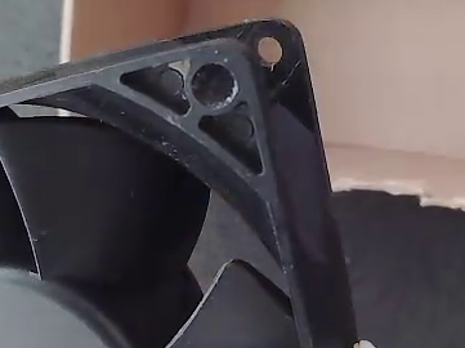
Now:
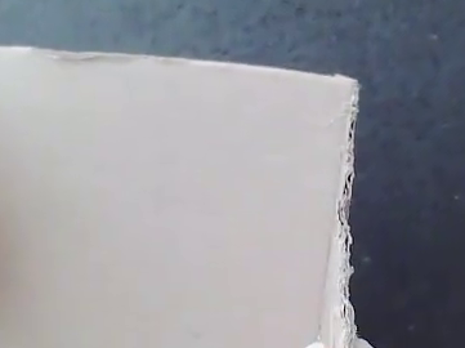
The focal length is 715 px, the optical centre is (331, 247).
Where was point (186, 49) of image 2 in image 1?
out of view
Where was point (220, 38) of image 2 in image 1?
out of view
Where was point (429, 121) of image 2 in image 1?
out of view
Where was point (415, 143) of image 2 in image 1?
out of view
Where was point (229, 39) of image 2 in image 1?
out of view
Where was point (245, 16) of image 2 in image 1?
out of view
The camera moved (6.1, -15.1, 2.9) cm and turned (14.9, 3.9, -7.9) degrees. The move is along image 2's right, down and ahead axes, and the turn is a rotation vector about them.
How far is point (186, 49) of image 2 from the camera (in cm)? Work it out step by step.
Same point in image 1: out of view, so can't triangulate
Estimated depth ≈ 31.6 cm
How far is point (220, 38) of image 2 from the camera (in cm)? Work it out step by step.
Same point in image 1: out of view, so can't triangulate
Estimated depth ≈ 31.1 cm
